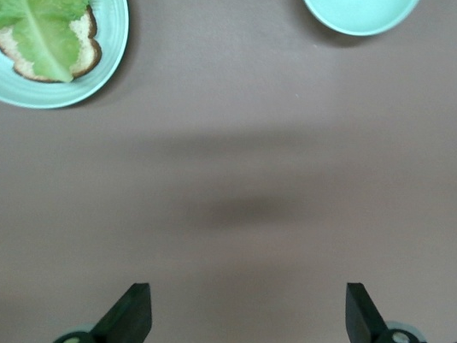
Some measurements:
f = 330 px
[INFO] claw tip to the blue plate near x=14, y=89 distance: 36cm.
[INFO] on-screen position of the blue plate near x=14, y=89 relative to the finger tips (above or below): Above.
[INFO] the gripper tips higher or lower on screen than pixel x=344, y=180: Lower.
